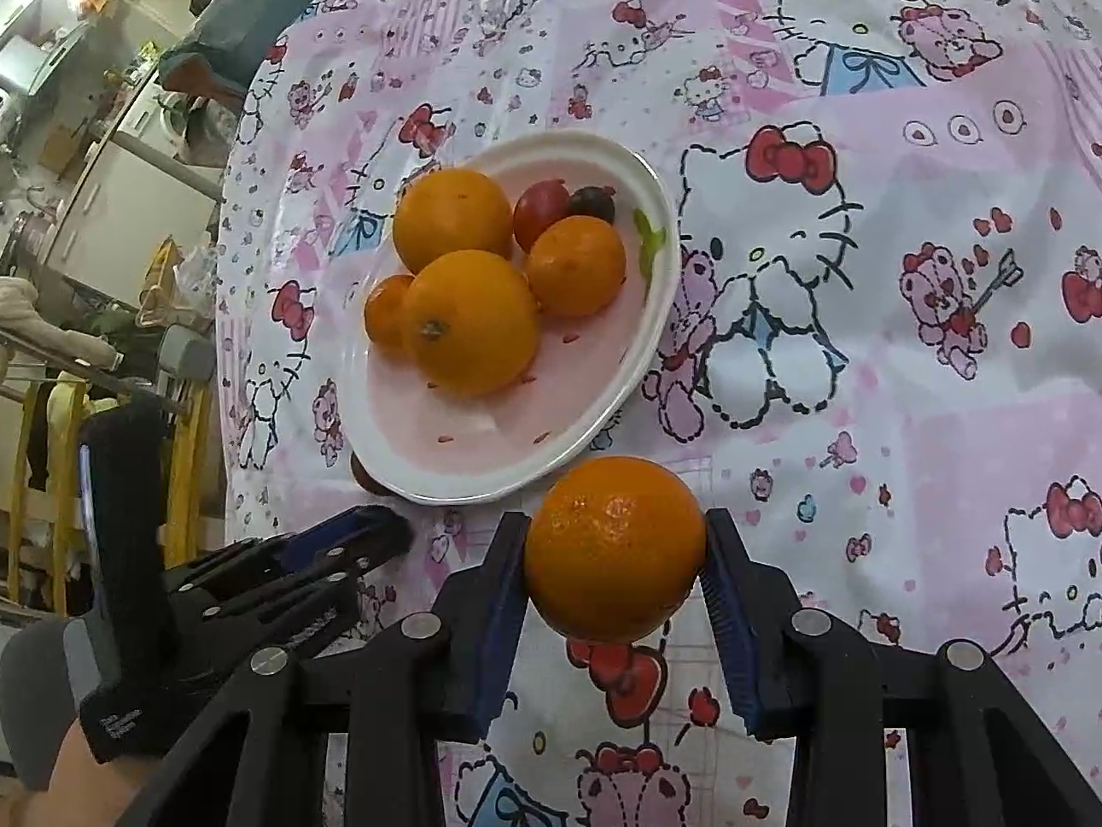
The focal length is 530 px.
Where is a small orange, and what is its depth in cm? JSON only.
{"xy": [615, 535], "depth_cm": 9.5}
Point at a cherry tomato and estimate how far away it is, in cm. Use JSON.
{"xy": [544, 203], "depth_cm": 24.2}
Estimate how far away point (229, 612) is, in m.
0.137
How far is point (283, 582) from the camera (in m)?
0.159
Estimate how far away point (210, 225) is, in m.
1.900
